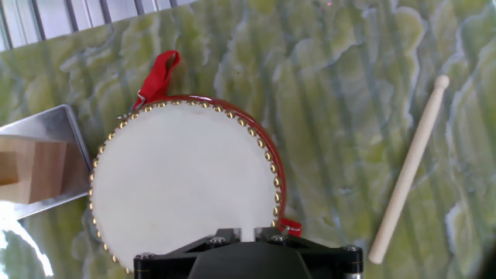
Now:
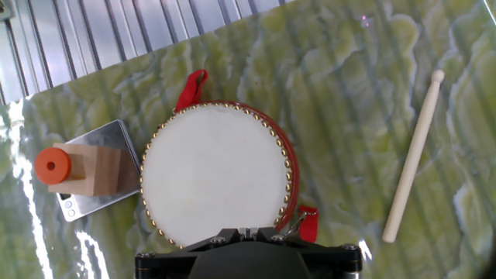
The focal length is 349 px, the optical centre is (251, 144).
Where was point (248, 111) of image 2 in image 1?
[232, 115]
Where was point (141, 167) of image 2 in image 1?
[91, 174]
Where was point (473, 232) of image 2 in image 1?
[462, 254]
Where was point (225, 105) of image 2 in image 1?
[204, 104]
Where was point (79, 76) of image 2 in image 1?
[16, 45]
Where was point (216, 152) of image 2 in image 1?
[189, 161]
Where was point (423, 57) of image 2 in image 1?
[427, 59]
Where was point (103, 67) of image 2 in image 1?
[48, 37]
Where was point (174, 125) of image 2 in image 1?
[137, 124]
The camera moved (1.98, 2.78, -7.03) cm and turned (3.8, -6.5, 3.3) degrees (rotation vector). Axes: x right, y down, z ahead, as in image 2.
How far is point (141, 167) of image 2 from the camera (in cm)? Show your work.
Same point in image 1: (91, 174)
Lens distortion: small
Corrected for the turn = (91, 174) rotated by (-3.8, 6.5, -3.3) degrees = (138, 203)
Shift in y = 203 - 167 = 36 px
Pixels from centre = 203 - 144 = 59 px
Depth = (focal length * move down - pixels from centre * move ahead) / shift = (349 * 2.78 - 59 * (-7.03)) / 36 = (970.22 - (-414.77)) / 36 = 1384.99 / 36 = 38.5 cm
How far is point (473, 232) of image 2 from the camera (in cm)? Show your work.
Same point in image 1: (462, 254)
Lens distortion: small
Corrected for the turn = (462, 254) rotated by (-3.8, 6.5, -3.3) degrees = (534, 275)
Shift in x = 534 - 473 = 61 px
Pixels from centre = 534 - 251 = 283 px
Depth = (focal length * move right - pixels from centre * move ahead) / shift = (349 * 1.98 - 283 * (-7.03)) / 61 = (691.02 - (-1989.49)) / 61 = 2680.51 / 61 = 43.9 cm
